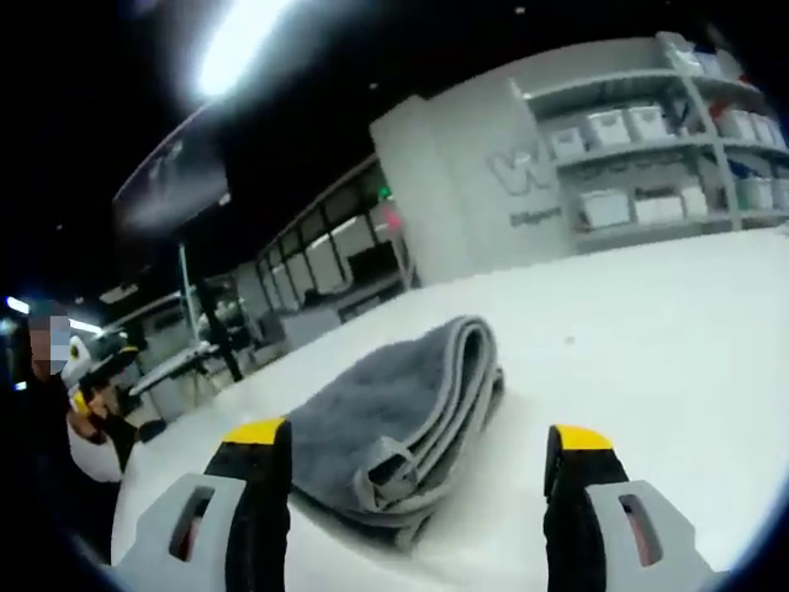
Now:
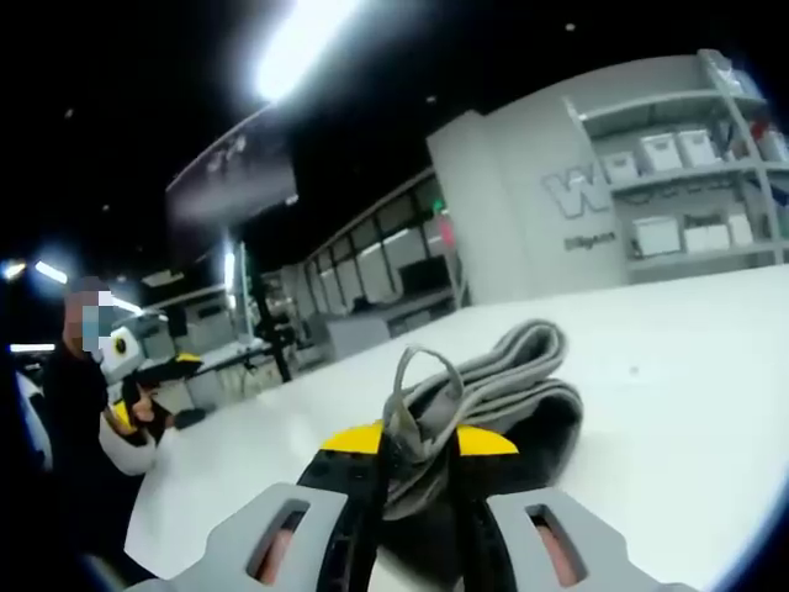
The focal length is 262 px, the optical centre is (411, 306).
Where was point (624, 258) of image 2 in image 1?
[571, 231]
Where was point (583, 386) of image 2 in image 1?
[515, 358]
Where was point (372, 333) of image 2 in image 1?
[324, 324]
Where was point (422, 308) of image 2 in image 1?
[372, 295]
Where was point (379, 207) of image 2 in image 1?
[323, 199]
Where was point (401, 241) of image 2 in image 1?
[348, 230]
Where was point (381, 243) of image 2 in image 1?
[329, 234]
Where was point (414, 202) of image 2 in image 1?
[360, 191]
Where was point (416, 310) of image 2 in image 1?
[366, 297]
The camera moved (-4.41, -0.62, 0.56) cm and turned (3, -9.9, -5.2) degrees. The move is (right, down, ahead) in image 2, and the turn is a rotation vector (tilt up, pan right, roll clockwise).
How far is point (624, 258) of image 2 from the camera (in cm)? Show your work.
In image 1: (571, 231)
Lens distortion: too large to triangulate
Depth by eye ≈ 133.0 cm
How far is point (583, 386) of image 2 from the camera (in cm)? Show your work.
In image 1: (515, 358)
Lens distortion: too large to triangulate
Depth by eye ≈ 25.6 cm
